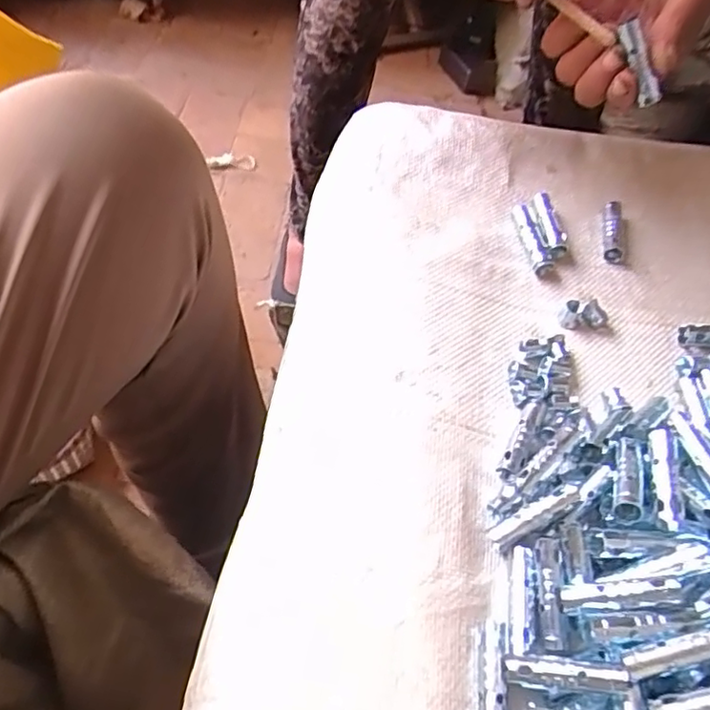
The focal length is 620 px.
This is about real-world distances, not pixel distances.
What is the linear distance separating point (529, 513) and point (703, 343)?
0.143m

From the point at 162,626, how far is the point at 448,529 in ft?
0.997

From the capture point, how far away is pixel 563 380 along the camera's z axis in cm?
29.9

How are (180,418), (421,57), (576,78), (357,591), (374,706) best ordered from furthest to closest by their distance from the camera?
1. (421,57)
2. (180,418)
3. (576,78)
4. (357,591)
5. (374,706)

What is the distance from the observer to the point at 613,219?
0.361 m

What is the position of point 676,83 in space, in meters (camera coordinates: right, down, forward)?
(0.615, -0.520, 1.192)

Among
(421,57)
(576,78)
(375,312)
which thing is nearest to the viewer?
(375,312)

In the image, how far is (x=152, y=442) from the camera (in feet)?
1.564

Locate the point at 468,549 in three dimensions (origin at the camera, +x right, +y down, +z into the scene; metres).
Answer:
(0.047, 0.080, 0.254)

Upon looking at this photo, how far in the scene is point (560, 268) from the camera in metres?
0.347

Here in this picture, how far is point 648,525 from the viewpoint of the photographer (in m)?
0.249

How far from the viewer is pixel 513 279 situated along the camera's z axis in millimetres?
339

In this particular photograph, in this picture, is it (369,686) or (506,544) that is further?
(506,544)

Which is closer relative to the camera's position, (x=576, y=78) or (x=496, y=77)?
(x=576, y=78)

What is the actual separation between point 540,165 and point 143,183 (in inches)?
9.39

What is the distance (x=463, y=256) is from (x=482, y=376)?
0.073 meters

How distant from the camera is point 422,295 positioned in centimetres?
31.1

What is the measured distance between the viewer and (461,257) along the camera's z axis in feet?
1.095

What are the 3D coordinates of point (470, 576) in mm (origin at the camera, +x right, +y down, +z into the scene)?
(47, 90, 248)

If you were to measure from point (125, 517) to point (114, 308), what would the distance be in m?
0.148

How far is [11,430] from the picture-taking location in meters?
0.355

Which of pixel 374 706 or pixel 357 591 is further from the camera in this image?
pixel 357 591

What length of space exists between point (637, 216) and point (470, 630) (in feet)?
0.872
